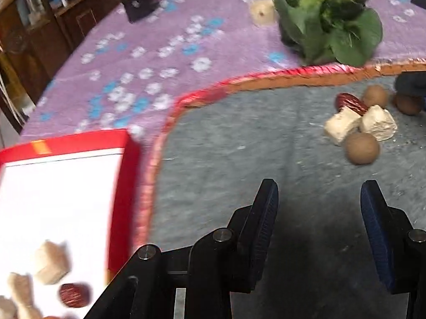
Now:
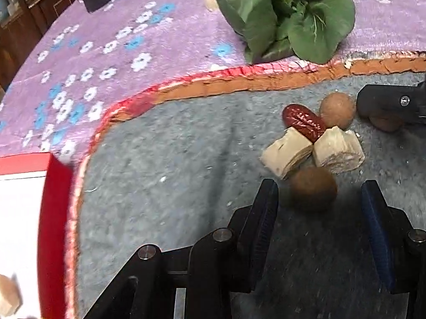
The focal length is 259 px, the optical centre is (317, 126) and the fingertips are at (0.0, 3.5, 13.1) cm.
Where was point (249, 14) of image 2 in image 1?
[304, 29]
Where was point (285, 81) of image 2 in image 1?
[332, 79]
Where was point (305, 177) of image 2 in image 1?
[356, 139]
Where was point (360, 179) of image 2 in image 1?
[393, 146]
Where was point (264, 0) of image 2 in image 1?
[315, 19]
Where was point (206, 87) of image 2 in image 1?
[272, 82]
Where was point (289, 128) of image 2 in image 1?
[343, 107]
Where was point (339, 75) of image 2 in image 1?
[372, 76]
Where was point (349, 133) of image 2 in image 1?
[386, 111]
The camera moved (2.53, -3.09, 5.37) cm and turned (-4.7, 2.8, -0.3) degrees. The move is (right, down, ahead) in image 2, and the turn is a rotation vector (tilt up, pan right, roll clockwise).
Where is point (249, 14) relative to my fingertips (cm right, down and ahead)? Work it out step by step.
In image 1: (304, 29)
Lens distortion: too large to triangulate
Depth ≈ 15.7 cm
Right of the camera ≈ -4.6 cm
Down from the camera ≈ -7.5 cm
From the fingertips = (right, down, depth) − fingertips = (-4.6, -7.5, 15.7) − (0.0, 3.5, 13.1) = (-4.6, -11.0, 2.6) cm
Is that point where the fingertips would close? no
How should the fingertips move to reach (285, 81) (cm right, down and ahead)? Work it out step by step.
In image 1: (332, 79)
Lens distortion: small
With the camera's turn undone = (332, 79) rotated by (4.7, -2.8, 0.3) degrees = (320, 57)
Disparity in x = 320 − 285 = 35 px
Pixels from centre = 320 − 317 = 3 px
Depth = (focal length × move right − pixels from centre × move ahead) ÷ disparity = (259 × 2.53 − 3 × 5.37) ÷ 35 = (655.27 − 16.11) ÷ 35 = 639.16 ÷ 35 = 18.3 cm
Right of the camera ≈ -2.4 cm
Down from the camera ≈ -3.3 cm
From the fingertips = (right, down, depth) − fingertips = (-2.4, -3.3, 18.3) − (0.0, 3.5, 13.1) = (-2.4, -6.8, 5.2) cm
Is that point where the fingertips would close? no
